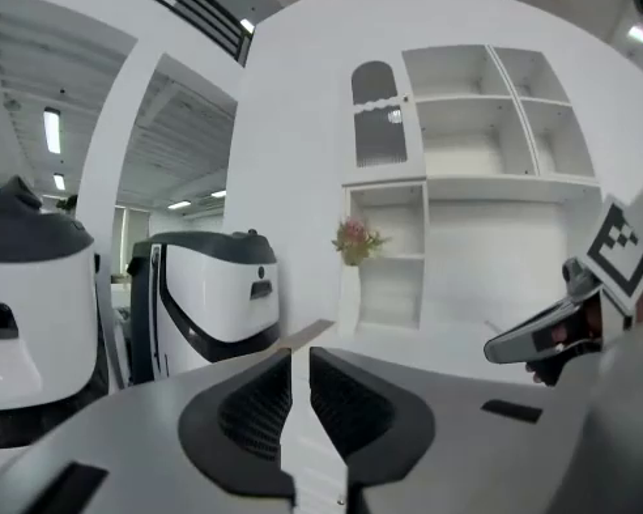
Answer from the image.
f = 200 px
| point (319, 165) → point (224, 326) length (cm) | 91 |
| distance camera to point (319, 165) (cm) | 102 |
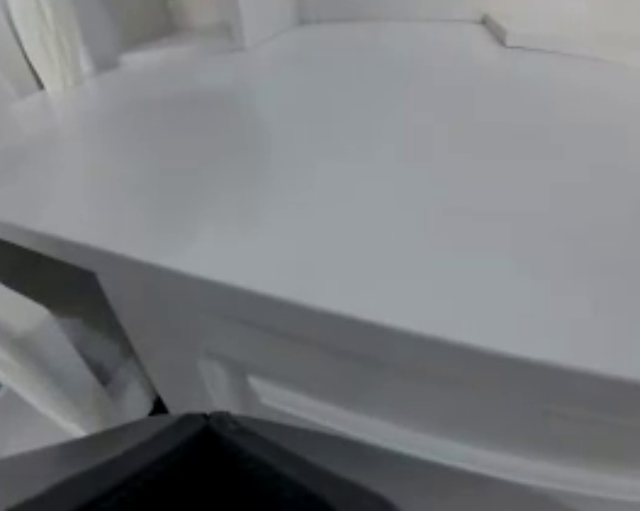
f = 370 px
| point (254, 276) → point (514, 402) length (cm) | 8 |
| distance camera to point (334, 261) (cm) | 11 |
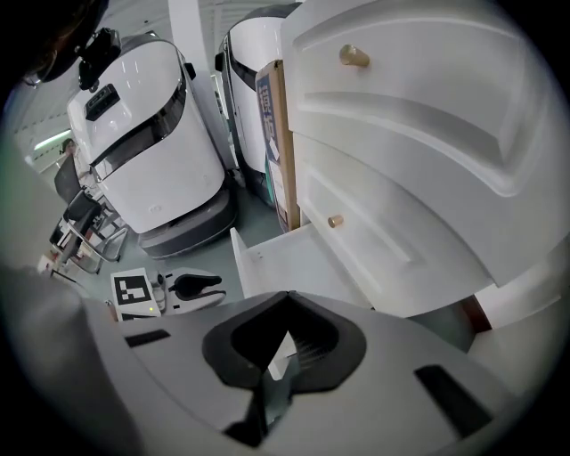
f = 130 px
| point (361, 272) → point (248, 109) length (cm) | 73 |
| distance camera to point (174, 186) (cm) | 45 |
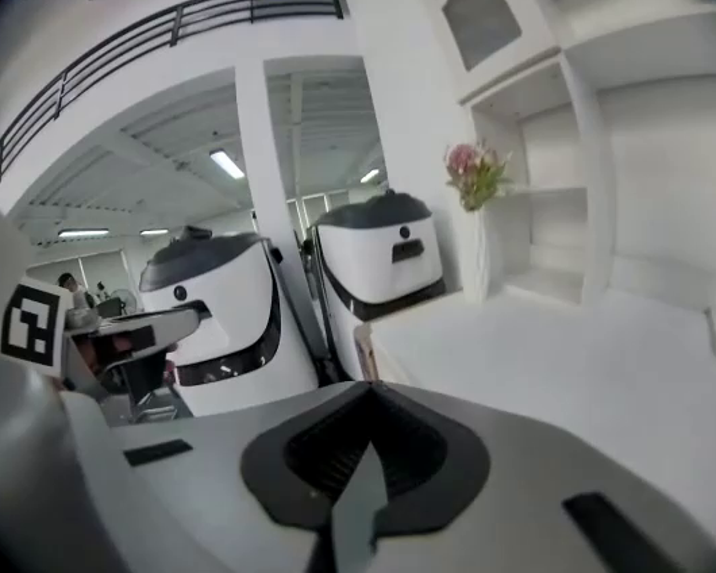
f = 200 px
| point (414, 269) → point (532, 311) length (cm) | 53 |
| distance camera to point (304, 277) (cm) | 141 |
